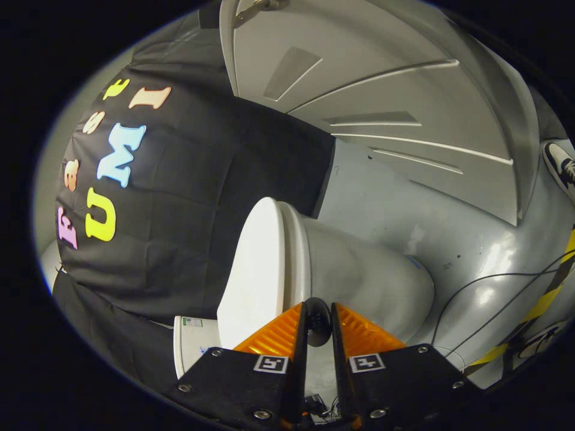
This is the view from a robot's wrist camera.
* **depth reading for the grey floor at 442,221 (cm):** 36.7
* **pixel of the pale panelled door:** 389,102
